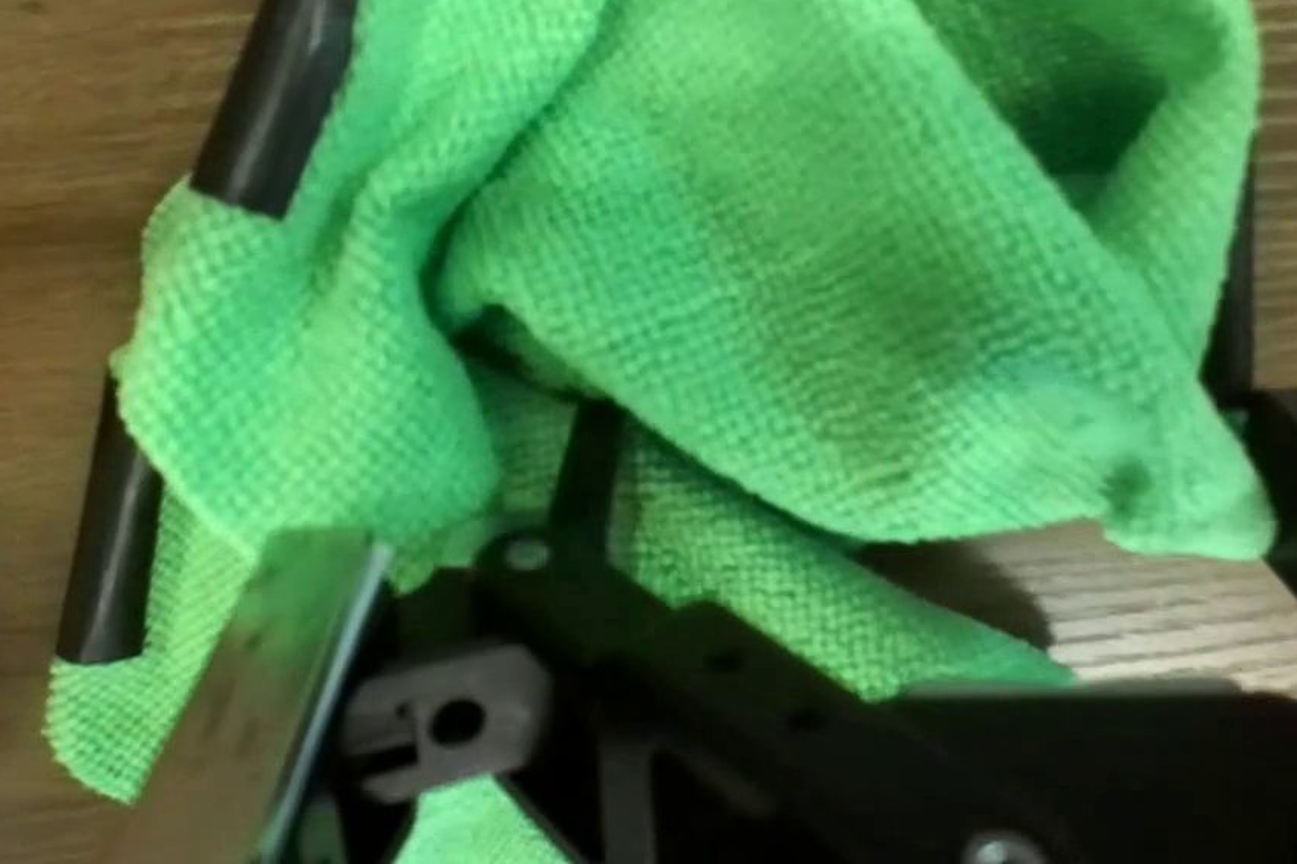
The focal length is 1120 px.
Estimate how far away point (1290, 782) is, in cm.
8.6
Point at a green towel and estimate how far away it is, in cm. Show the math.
Location: (783, 146)
Edge pixels: (144, 282), (1224, 253)
Apparent span = √((1224 - 144)² + (282 - 253)²) = 1080 px
Actual span ≈ 12.5 cm
Distance from the camera = focal length · actual span / apparent span = 1120 · 12.5 / 1080 = 13.0 cm
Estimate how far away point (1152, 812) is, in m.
0.084
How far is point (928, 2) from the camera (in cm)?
14.3
